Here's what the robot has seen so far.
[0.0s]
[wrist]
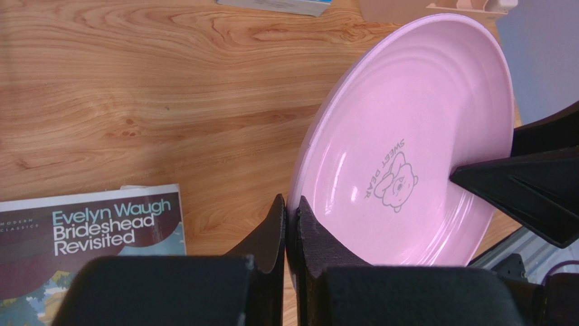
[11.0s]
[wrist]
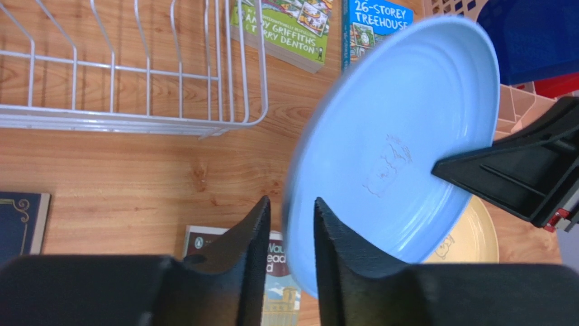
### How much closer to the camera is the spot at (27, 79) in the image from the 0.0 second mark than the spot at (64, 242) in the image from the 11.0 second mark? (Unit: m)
0.037 metres

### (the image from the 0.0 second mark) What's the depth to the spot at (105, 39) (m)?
0.251 metres

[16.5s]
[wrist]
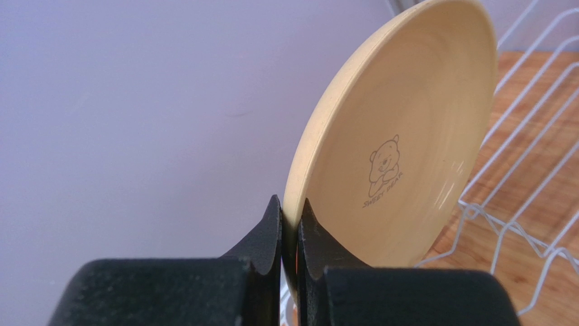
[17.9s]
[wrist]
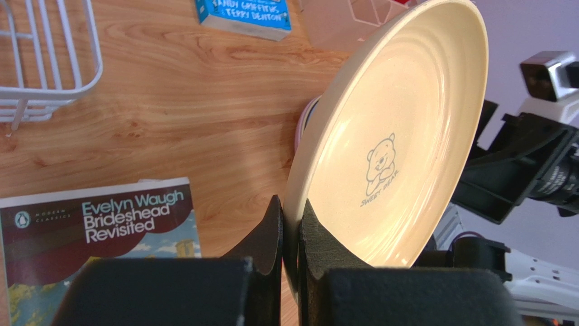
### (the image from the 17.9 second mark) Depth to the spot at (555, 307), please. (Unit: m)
0.453 metres

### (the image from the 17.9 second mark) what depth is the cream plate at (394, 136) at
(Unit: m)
0.181 metres

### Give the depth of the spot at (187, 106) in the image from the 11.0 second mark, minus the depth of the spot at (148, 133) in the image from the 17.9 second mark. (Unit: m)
0.045 metres

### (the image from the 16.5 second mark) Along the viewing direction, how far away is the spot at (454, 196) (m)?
0.221 metres

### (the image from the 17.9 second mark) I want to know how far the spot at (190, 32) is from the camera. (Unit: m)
0.340 metres

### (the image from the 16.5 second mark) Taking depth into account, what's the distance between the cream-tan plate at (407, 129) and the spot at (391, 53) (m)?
0.057 metres

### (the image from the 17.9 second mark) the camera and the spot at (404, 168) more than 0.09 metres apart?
yep

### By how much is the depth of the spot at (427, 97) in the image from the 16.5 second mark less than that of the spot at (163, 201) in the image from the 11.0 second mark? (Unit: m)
0.125 metres

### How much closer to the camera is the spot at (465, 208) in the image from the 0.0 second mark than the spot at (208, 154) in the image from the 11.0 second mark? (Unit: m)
0.100 metres

